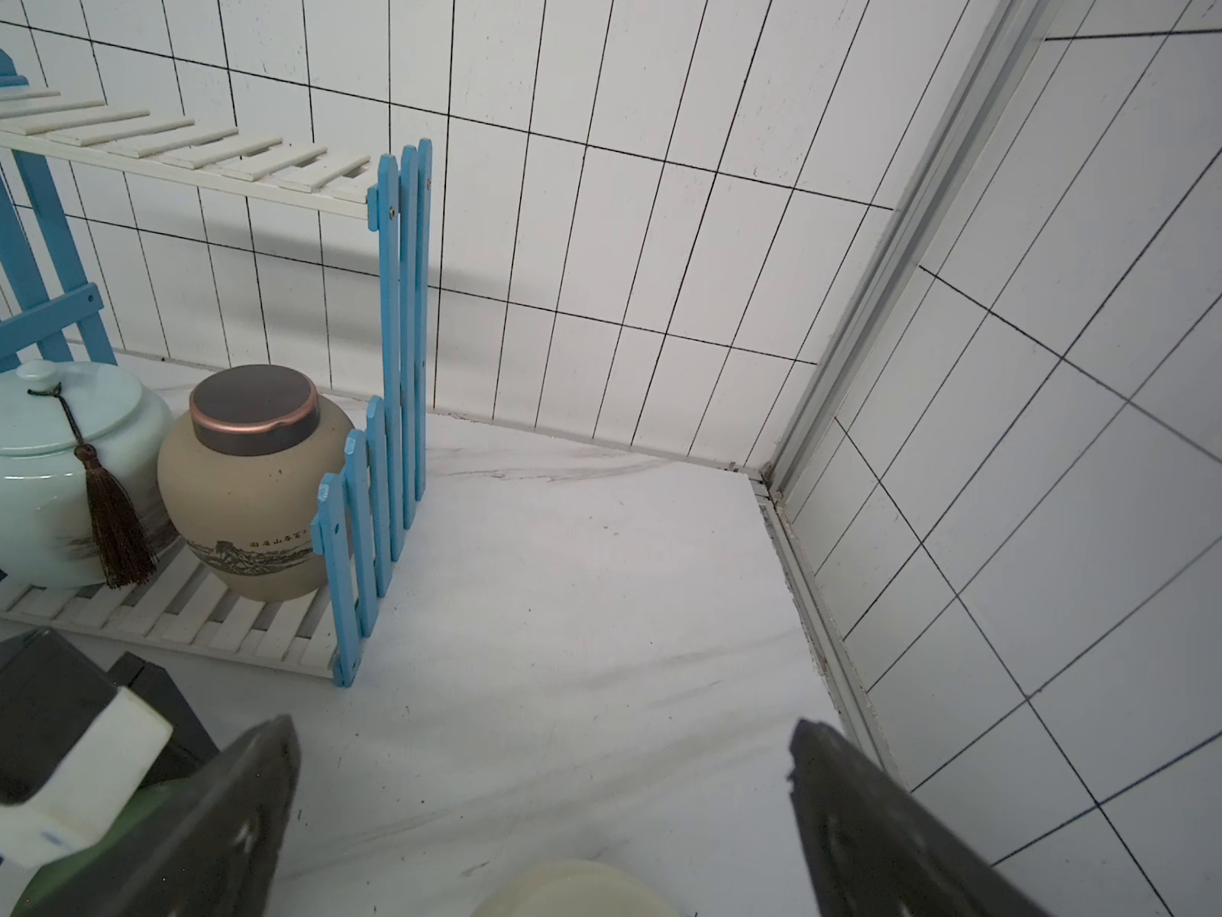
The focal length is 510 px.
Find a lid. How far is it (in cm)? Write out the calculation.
Position in the image: (4, 422)
Edges: (44, 361), (44, 452)
Size in the image = 452 − 361 = 91 px
Real size ≈ 5.7 cm
Depth = focal length × real size ÷ size in the image = 510 × 5.7 ÷ 91 = 31.9 cm
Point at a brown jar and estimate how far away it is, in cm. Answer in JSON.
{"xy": [249, 453], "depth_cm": 30.4}
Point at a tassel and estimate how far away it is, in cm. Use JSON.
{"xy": [121, 542], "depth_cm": 33.1}
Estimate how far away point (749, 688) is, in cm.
40.8
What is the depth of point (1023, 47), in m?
0.399
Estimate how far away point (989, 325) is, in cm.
40.8
